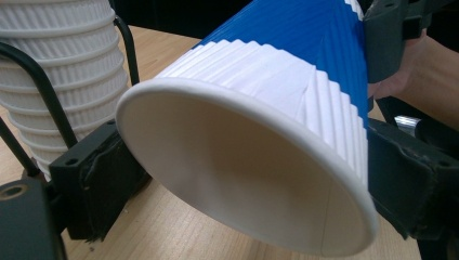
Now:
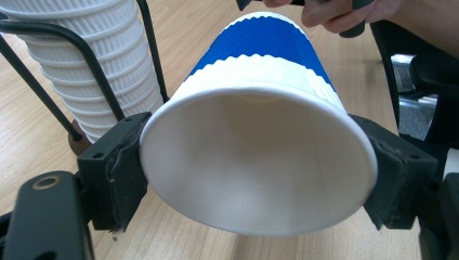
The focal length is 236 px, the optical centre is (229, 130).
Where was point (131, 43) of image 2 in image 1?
[102, 75]
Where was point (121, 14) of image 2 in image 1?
[93, 42]
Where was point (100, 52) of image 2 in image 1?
[60, 80]
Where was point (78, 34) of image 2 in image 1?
[33, 57]
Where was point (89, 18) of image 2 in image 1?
[49, 42]
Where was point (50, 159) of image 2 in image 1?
out of view
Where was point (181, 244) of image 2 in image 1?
out of view
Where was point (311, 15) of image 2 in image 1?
hidden
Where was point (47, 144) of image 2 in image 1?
out of view
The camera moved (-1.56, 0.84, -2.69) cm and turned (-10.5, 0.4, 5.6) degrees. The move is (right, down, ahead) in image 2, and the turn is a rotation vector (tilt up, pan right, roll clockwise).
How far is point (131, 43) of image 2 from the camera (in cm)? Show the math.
In image 1: (102, 75)
Lens distortion: small
Corrected for the turn = (102, 75) rotated by (10.5, -0.4, -5.6) degrees = (85, 41)
Disparity in x = 85 - 131 = -46 px
Pixels from centre = 85 - 229 = -144 px
Depth = (focal length * move right - pixels from centre * move ahead) / disparity = (236 * (-1.56) - (-144) * (-2.69)) / (-46) = (-368.16 - 387.36) / (-46) = -755.52 / (-46) = 16.4 cm
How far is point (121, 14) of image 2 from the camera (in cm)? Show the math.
In image 1: (93, 42)
Lens distortion: small
Corrected for the turn = (93, 42) rotated by (10.5, -0.4, -5.6) degrees = (68, 4)
Disparity in x = 68 - 121 = -53 px
Pixels from centre = 68 - 229 = -161 px
Depth = (focal length * move right - pixels from centre * move ahead) / disparity = (236 * (-1.56) - (-161) * (-2.69)) / (-53) = (-368.16 - 433.09) / (-53) = -801.25 / (-53) = 15.1 cm
